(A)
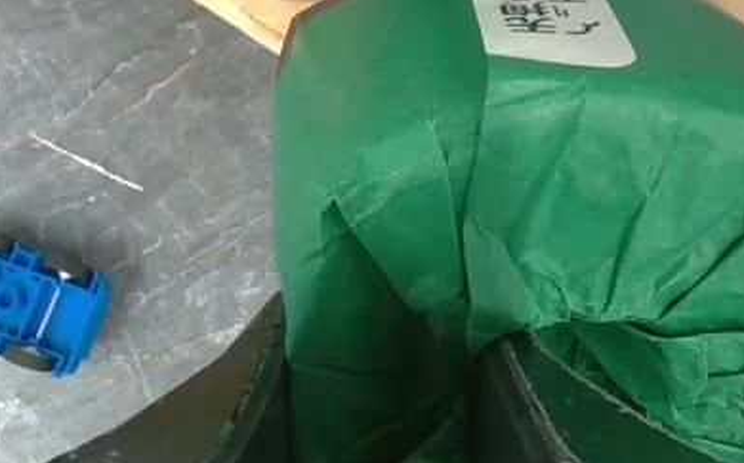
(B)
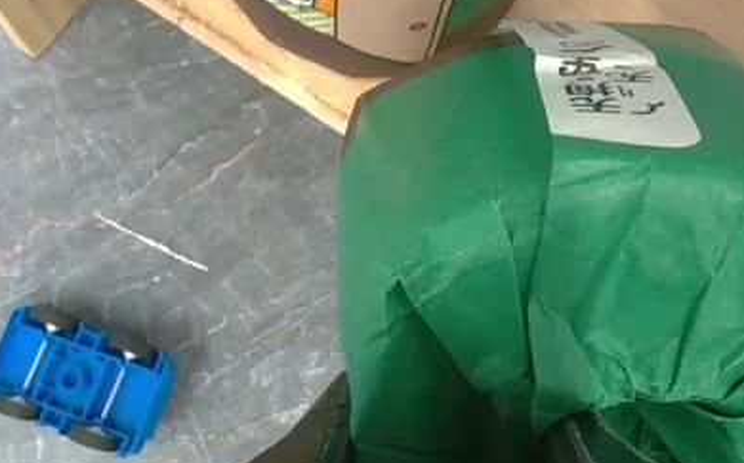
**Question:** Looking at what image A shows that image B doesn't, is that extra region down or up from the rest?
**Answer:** Down

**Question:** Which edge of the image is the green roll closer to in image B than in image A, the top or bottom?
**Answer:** Bottom

